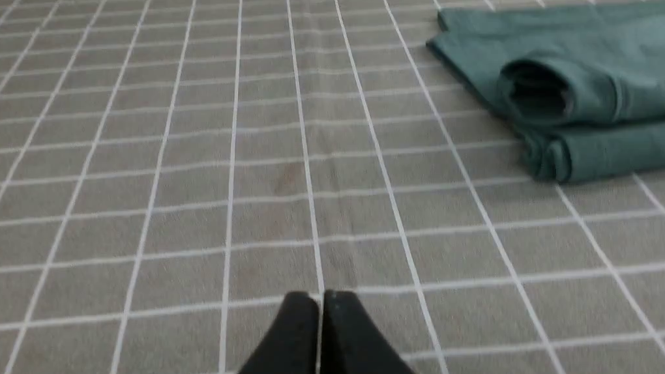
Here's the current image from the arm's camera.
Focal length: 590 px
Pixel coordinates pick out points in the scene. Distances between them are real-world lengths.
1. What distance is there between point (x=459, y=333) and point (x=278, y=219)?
The distance from point (x=459, y=333) to point (x=278, y=219) is 120 mm.
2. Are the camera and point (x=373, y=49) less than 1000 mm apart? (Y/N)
Y
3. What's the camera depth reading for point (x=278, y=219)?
In camera coordinates, point (x=278, y=219) has a depth of 334 mm.
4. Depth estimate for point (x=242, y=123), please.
In this image, the depth of point (x=242, y=123) is roughly 416 mm.
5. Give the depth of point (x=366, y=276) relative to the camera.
Point (x=366, y=276) lies at roughly 296 mm from the camera.
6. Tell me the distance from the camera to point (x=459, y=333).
Seen from the camera, point (x=459, y=333) lies at a depth of 267 mm.
